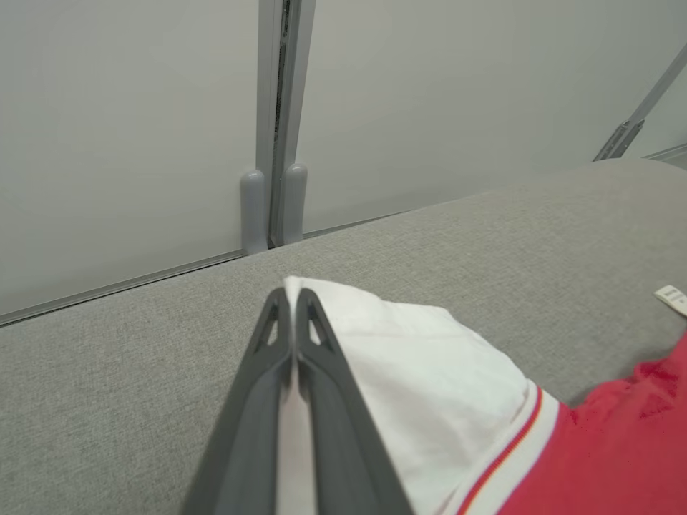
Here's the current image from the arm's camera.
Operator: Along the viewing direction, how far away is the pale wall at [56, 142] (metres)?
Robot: roughly 0.348 metres
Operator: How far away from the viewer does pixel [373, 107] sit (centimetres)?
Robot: roughly 55.4 centimetres
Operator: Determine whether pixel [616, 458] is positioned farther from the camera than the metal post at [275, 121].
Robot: no
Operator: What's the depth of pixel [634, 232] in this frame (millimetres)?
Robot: roughly 367 millimetres
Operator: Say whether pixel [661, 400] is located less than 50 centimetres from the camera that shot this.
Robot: yes
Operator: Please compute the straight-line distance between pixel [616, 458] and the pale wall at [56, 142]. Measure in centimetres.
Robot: roughly 53.1 centimetres
